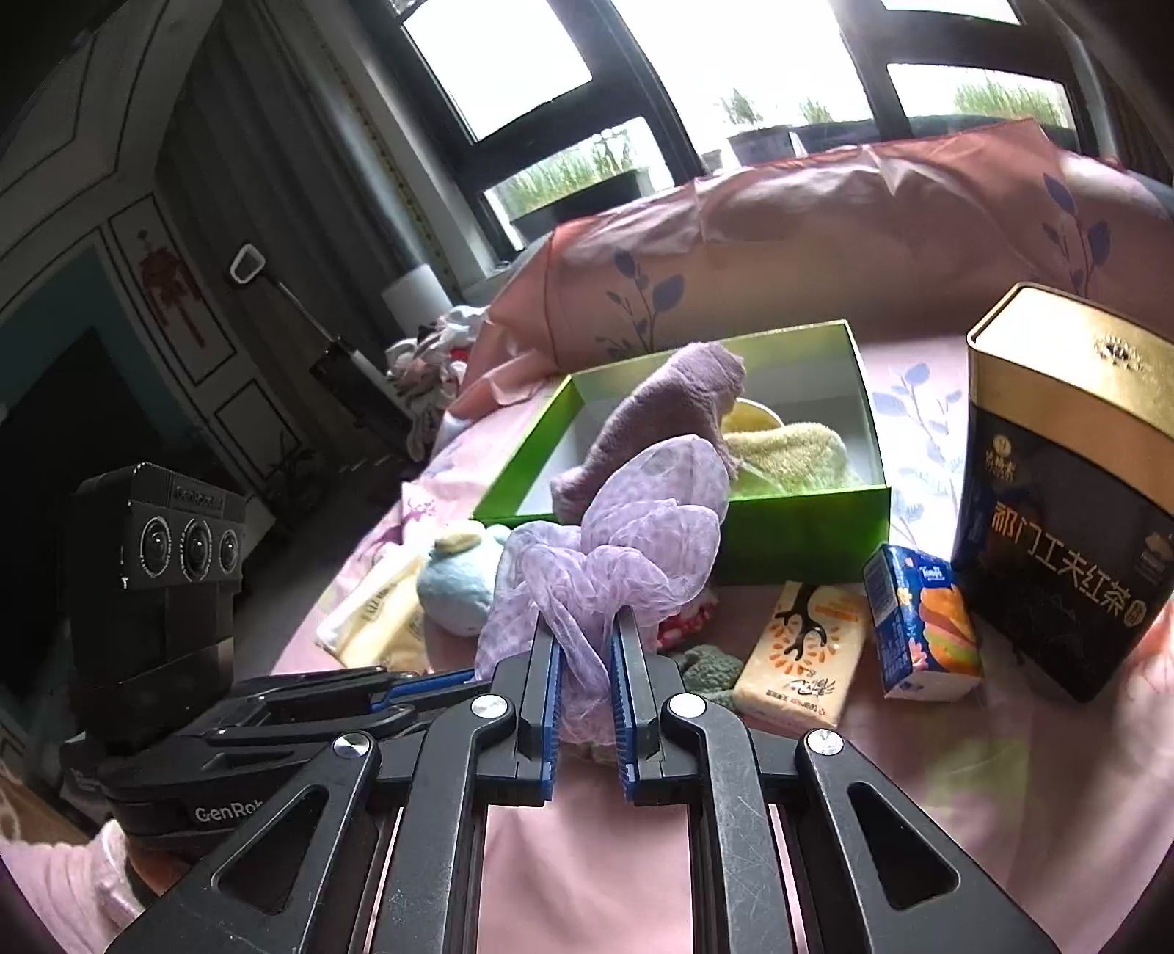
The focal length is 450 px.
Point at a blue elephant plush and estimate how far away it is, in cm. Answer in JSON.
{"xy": [454, 588], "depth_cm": 23.9}
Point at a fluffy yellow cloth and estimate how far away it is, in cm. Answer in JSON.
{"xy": [805, 459], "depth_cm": 25.1}
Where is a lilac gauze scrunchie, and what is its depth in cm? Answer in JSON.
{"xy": [646, 541], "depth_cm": 11.7}
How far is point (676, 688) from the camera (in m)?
0.09
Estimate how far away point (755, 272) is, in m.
0.46
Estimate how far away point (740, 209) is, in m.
0.44
